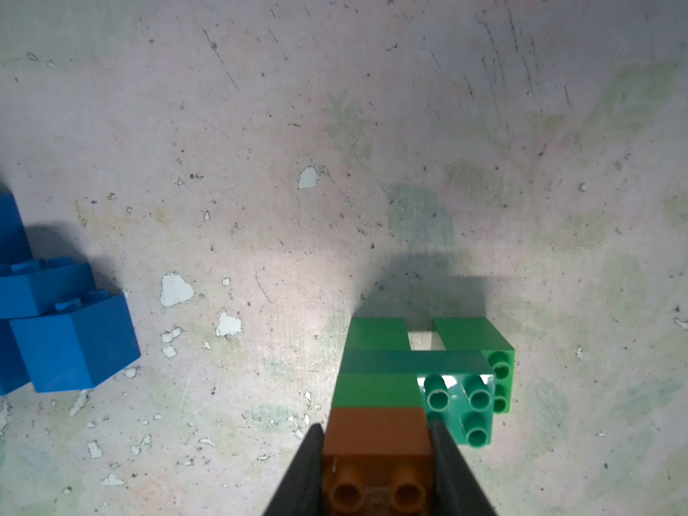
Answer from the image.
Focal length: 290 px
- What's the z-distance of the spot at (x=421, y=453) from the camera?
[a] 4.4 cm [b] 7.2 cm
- b
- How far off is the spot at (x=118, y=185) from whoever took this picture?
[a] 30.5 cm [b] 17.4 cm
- b
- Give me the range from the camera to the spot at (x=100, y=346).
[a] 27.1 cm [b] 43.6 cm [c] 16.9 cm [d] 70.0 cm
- c
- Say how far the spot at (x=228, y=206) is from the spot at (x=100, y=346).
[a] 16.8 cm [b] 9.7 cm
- b
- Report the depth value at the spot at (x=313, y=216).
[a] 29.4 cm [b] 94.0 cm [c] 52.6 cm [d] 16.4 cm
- d
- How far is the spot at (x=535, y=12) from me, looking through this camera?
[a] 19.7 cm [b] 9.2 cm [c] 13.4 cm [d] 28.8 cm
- c
